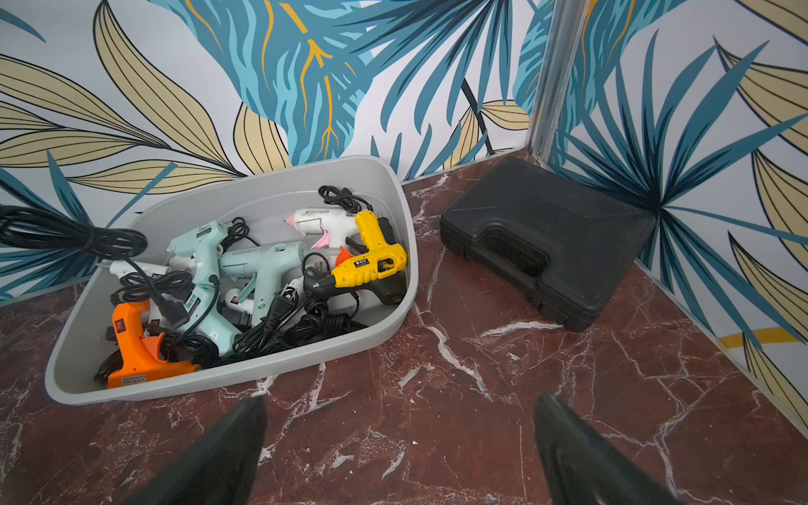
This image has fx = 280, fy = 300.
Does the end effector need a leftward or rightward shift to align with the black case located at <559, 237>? right
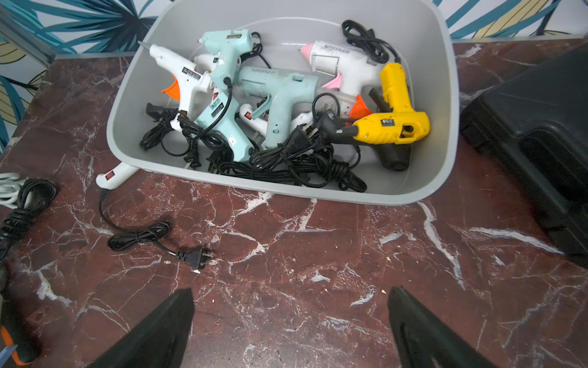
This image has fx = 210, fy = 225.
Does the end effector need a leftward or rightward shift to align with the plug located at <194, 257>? left
